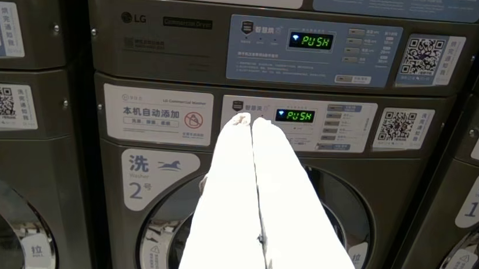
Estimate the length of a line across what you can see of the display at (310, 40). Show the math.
Physical span ≈ 6.9 cm
Opposite edges: (289, 39), (332, 42)
Span in the image = √((332 - 289)² + (42 - 39)²) = 43 px
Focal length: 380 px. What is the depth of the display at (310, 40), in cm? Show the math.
Depth = focal length × physical span / span in the image = 380 × 6.9 / 43 = 61.0 cm
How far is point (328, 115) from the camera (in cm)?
66.7
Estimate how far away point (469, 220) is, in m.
0.792
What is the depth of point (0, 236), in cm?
81.5
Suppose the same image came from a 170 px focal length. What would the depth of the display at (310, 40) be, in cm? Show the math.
Depth = focal length × physical span / span in the image = 170 × 6.9 / 43 = 27.3 cm
